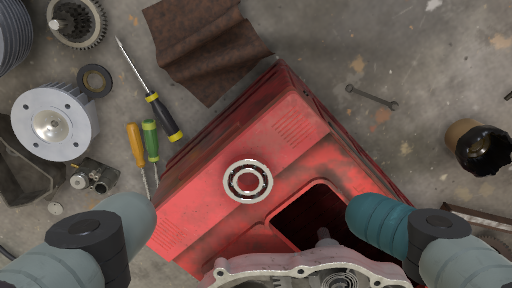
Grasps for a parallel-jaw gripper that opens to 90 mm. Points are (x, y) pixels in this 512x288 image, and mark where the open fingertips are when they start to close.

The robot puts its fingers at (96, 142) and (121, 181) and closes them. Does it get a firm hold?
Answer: No

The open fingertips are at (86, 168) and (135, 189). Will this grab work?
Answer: No

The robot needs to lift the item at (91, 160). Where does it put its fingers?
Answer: [[85, 156], [108, 195]]

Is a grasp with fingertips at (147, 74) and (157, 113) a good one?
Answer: No

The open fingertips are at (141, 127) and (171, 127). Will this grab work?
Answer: No

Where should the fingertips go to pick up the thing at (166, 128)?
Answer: [[138, 94], [159, 83]]

